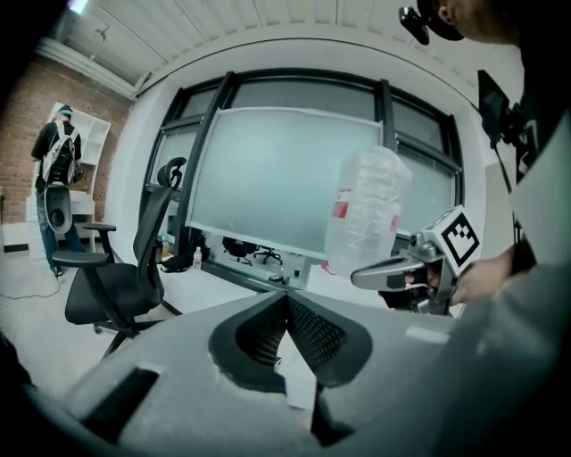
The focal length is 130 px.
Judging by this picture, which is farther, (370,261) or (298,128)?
(298,128)

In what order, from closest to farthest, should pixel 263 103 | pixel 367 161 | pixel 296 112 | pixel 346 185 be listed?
pixel 367 161 → pixel 346 185 → pixel 296 112 → pixel 263 103

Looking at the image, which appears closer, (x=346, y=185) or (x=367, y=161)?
(x=367, y=161)

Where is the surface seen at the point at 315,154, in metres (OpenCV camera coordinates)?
(0.233, -0.568, 0.981)

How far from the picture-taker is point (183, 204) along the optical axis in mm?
1098

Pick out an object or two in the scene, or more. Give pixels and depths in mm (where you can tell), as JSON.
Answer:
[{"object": "person", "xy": [69, 115]}, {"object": "container", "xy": [364, 210], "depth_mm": 378}]

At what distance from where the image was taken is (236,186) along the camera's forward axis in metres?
1.105

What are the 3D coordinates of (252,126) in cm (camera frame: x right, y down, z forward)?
(-30.6, -92.9, 106.1)

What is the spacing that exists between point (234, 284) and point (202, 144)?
1.391 m

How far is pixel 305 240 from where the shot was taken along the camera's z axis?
102.6 cm

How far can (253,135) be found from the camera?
1.062m

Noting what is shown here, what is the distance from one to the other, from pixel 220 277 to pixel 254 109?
163.1 centimetres

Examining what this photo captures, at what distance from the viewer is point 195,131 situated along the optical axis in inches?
45.89

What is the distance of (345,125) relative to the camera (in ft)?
3.035

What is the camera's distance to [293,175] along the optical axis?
3.341ft

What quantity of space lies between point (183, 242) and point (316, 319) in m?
1.517

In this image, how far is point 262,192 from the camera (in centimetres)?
106.6

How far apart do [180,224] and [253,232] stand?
751 mm
